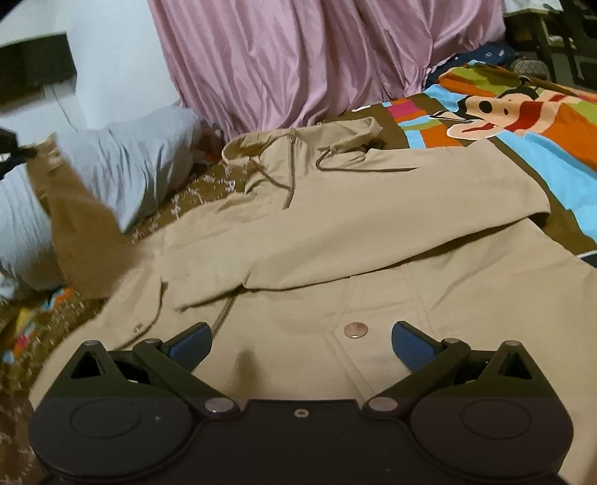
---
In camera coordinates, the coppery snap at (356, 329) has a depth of 168 millimetres.
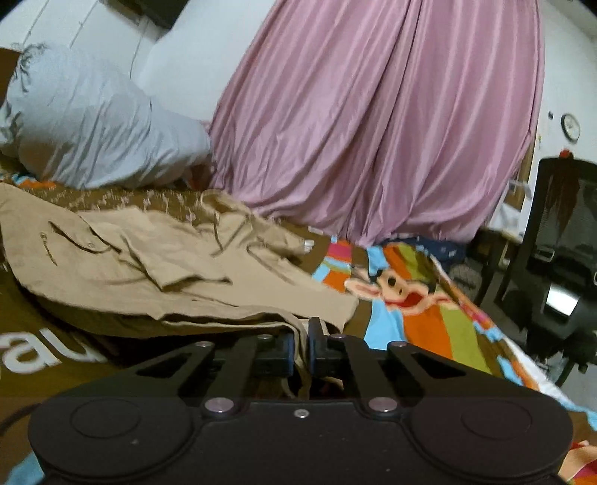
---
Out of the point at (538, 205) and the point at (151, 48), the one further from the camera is the point at (151, 48).
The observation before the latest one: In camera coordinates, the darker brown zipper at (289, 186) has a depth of 428 millimetres.
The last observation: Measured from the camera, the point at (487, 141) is 1247 millimetres away.
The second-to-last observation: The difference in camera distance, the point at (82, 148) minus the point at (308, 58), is -202 millimetres.
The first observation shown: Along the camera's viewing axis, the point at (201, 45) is 908 millimetres out.
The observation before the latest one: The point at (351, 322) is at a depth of 176 millimetres.
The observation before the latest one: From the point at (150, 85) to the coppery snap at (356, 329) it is 1625 millimetres.
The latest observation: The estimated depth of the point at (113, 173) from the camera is 771 millimetres.
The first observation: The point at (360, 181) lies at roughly 365 millimetres from the camera.
